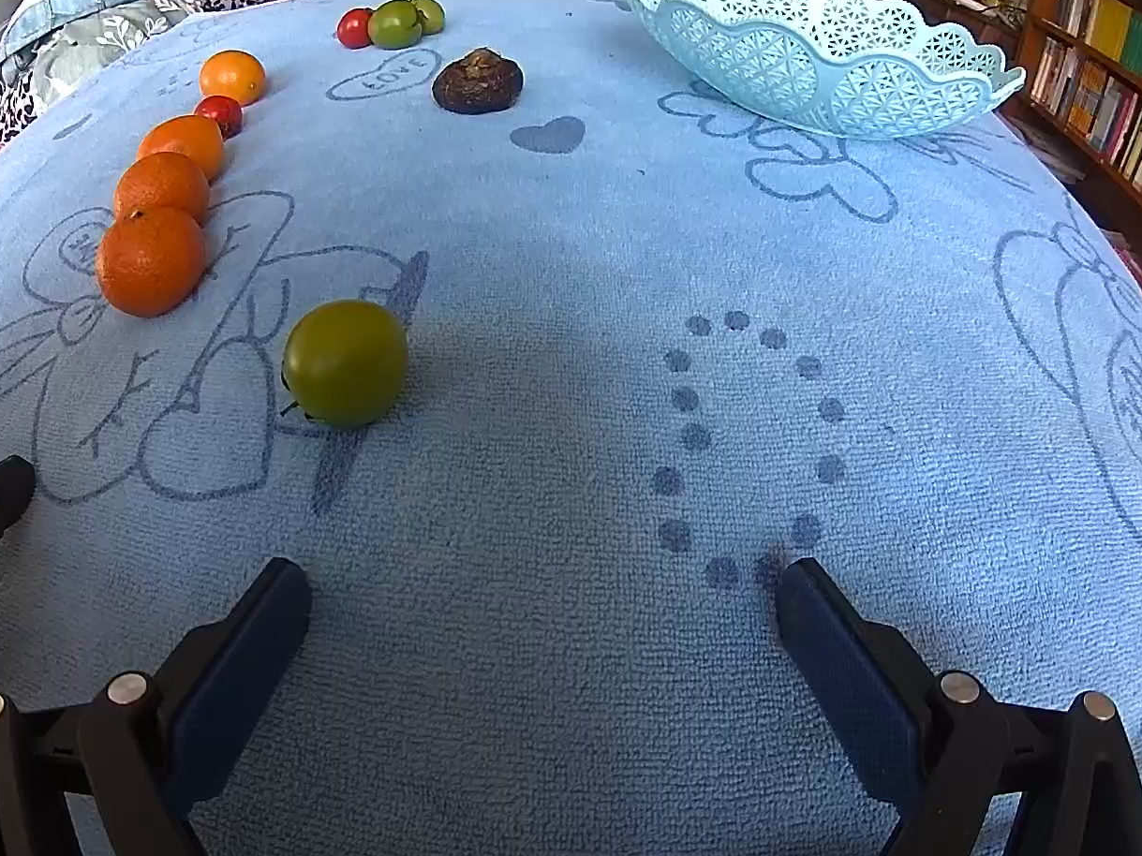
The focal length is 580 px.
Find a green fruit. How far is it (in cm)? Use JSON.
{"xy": [348, 348], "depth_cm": 11.9}
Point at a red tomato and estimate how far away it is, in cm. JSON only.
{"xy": [353, 36], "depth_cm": 30.4}
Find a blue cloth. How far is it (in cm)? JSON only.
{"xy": [541, 762], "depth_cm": 8.8}
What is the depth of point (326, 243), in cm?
17.8
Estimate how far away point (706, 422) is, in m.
0.132
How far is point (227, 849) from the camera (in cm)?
7.2
